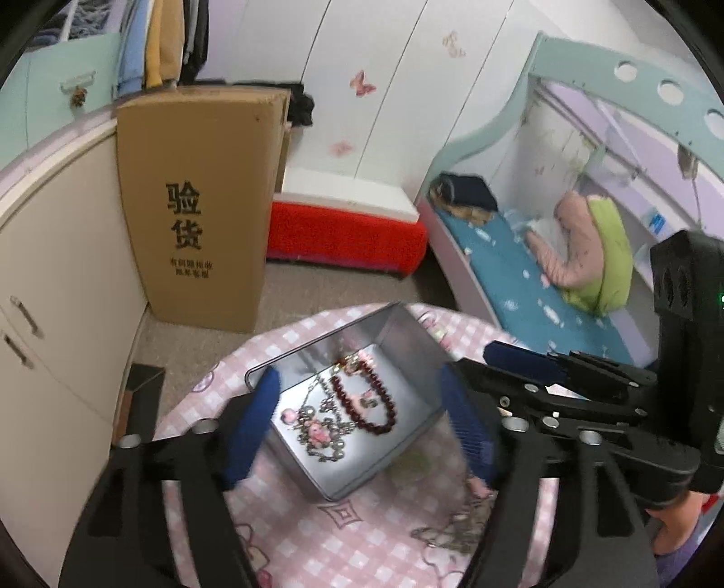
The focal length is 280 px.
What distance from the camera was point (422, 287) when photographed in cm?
152.7

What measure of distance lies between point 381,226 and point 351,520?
1.164 meters

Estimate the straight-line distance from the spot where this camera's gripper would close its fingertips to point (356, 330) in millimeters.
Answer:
91

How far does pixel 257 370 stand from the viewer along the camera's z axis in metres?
0.161

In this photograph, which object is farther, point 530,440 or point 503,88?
point 503,88

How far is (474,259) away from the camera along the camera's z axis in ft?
3.517

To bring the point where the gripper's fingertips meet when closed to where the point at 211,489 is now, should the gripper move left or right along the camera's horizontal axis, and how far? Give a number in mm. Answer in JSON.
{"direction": "left", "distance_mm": 35}

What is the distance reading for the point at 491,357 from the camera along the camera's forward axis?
6.58 inches

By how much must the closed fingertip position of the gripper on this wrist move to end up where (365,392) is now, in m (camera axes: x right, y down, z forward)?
(0.008, 0.047, 0.110)

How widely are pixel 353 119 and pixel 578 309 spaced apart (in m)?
1.510

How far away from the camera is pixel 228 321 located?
98.4 cm

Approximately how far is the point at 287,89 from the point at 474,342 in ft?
2.857

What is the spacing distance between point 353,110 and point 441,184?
22.62 inches

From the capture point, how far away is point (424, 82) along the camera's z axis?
1.000 meters

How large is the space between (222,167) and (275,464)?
2.112ft

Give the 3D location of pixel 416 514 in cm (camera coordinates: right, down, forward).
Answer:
(4.8, 17.4, 17.5)

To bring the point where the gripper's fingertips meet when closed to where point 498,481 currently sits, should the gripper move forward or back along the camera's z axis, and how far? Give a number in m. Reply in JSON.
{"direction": "back", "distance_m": 0.074}

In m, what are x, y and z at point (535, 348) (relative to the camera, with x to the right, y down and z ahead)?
(0.614, 0.161, 0.811)

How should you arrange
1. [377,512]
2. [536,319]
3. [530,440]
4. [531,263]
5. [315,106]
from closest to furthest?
[530,440]
[377,512]
[536,319]
[315,106]
[531,263]

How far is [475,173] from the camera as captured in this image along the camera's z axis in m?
1.405

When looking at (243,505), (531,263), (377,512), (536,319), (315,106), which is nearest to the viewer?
(243,505)

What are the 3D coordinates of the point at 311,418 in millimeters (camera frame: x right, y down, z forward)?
(-36, 92, 207)

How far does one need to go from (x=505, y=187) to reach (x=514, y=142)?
0.315 m

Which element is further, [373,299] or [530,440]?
[373,299]

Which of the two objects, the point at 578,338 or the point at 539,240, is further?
the point at 539,240

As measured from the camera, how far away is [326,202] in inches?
44.49

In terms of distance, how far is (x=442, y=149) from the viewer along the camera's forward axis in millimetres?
1282
